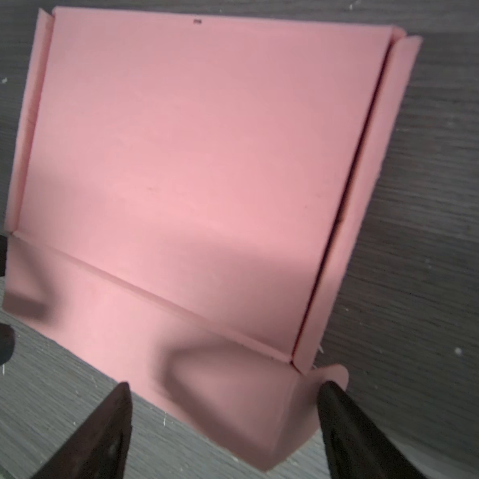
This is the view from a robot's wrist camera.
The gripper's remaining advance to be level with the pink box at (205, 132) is 0.04 m.
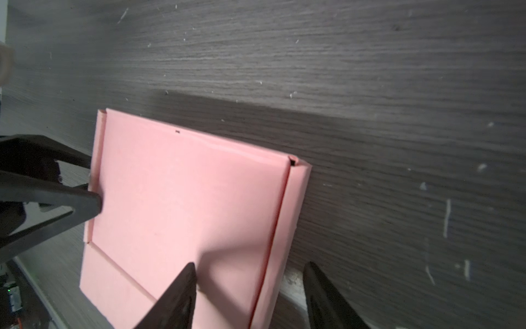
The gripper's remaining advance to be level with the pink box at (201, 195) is 0.02 m.
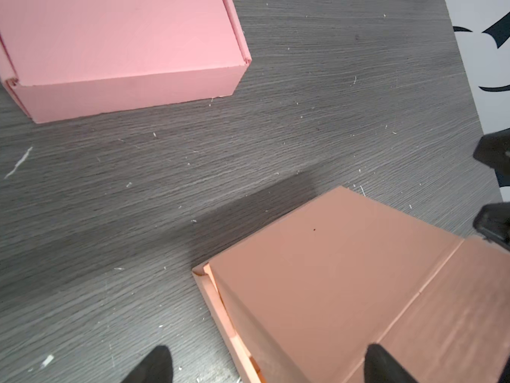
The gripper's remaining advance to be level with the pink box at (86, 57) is 0.11 m.
